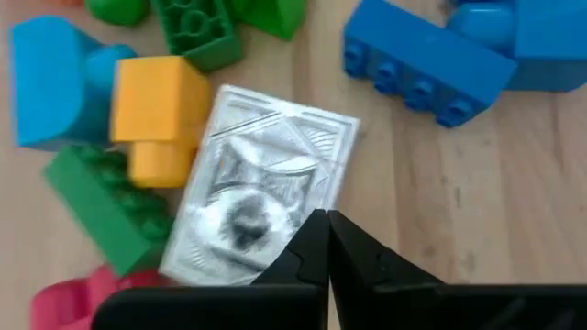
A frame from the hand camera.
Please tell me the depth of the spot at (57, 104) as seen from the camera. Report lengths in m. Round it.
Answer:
0.13
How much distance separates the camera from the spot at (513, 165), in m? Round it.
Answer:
0.13
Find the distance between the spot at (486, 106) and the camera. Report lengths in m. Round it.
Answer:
0.11
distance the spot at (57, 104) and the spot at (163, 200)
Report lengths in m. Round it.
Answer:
0.06
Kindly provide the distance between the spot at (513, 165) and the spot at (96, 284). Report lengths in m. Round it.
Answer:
0.19
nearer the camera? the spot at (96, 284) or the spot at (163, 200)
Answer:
spot at (96, 284)
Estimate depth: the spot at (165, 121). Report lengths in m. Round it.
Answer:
0.13
